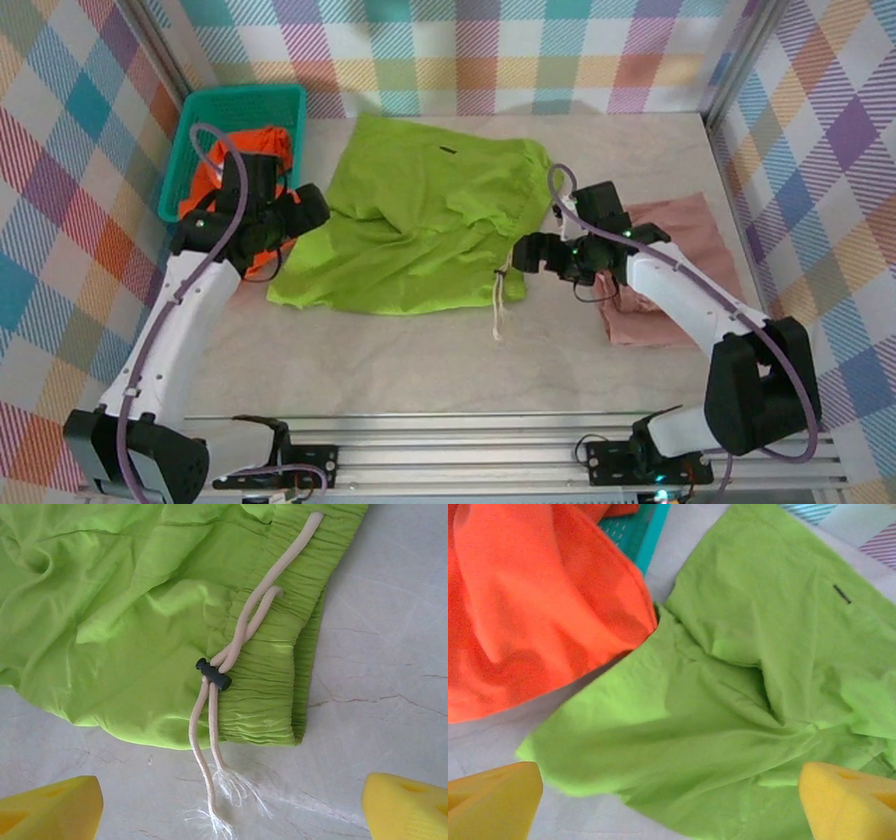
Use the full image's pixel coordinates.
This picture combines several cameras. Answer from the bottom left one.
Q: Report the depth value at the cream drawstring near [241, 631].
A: 17.0 centimetres
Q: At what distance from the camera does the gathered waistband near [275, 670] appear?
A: 17.4 centimetres
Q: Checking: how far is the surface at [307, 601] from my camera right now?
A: 17.4 centimetres
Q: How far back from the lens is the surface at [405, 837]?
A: 7.1 centimetres
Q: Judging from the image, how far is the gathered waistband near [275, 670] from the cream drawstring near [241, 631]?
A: 3.0 centimetres
